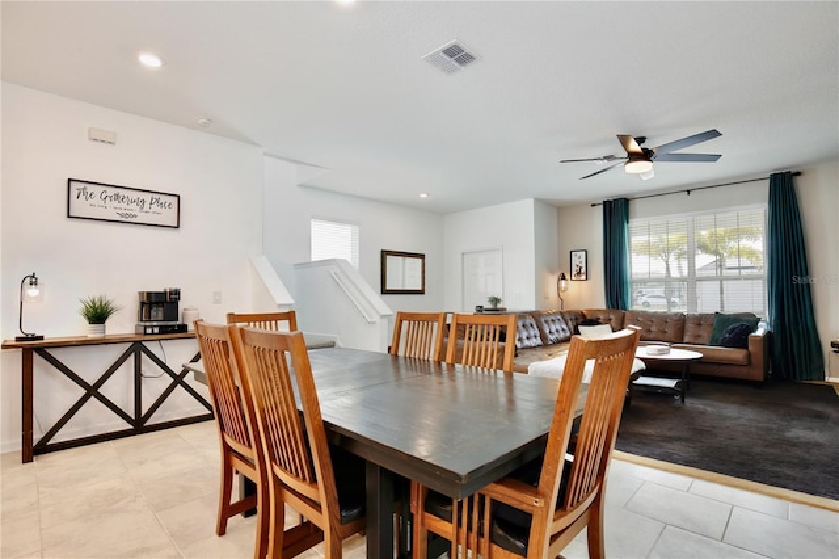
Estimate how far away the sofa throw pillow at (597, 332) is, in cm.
501.2
